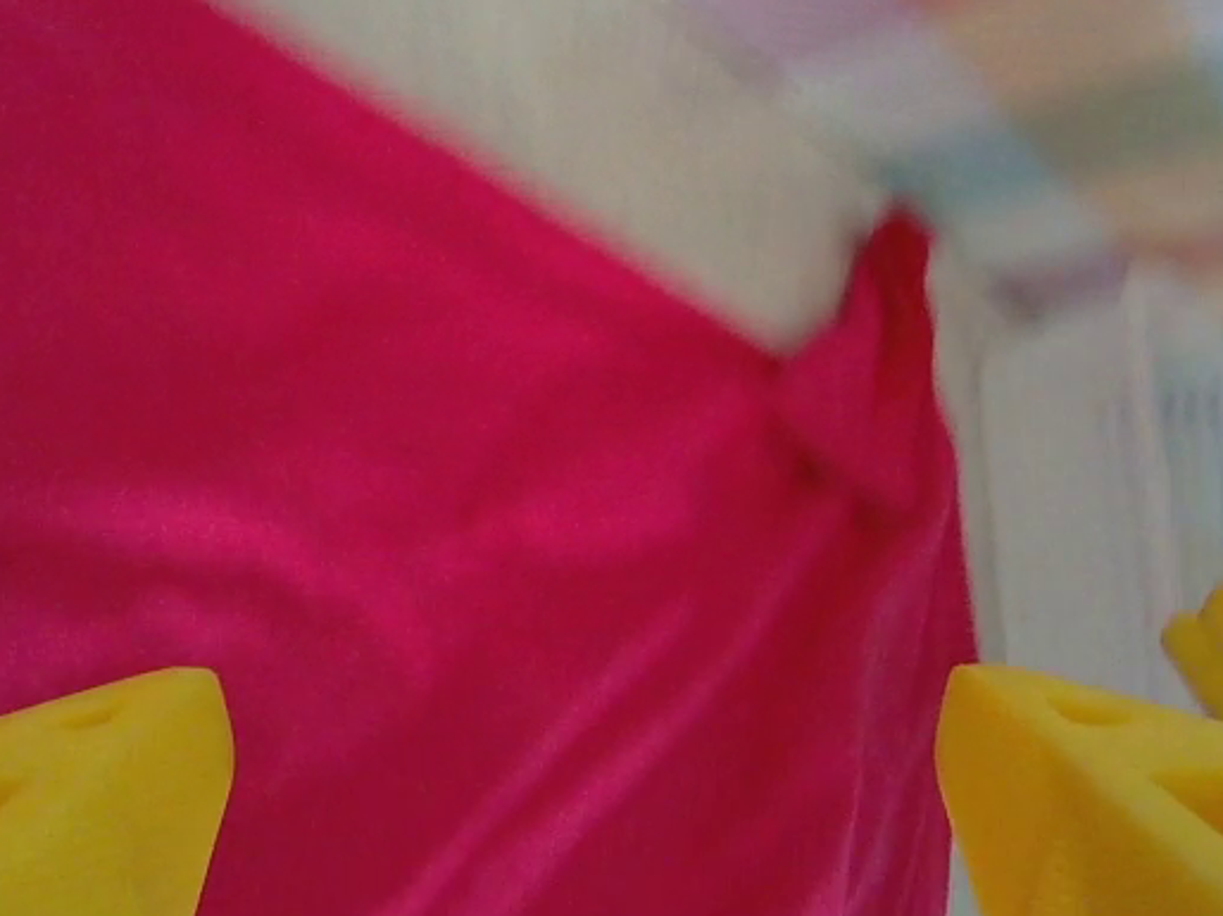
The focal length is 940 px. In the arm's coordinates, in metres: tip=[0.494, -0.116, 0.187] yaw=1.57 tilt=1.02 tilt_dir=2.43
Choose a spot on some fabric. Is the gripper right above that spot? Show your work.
Fabric: at (569, 588)
Going straight down, the gripper lands at: (36, 657)
Offset right in the picture ≈ 0.161 m
Offset up in the picture ≈ 0.015 m
Picture right, in the arm's axes = (cos(yaw), sin(yaw)) = (cos(1.57), sin(1.57)) = (0.001, 1.000)
Picture up, in the arm's axes = (-sin(yaw), cos(yaw)) = (-1.000, 0.001)
Move = offset right * picture right + offset up * picture up = 0.161 * (0.001, 1.000) + 0.015 * (-1.000, 0.001) = (-0.015, 0.161) m
Goal = tip + move = (0.494, -0.116) + (-0.015, 0.161) = (0.479, 0.045) m
Length of the move = sqrt((-0.015)^2 + 0.161^2) = 0.162 m
Lined up (within 0.02 m)? 0.162 >= 0.02, so no
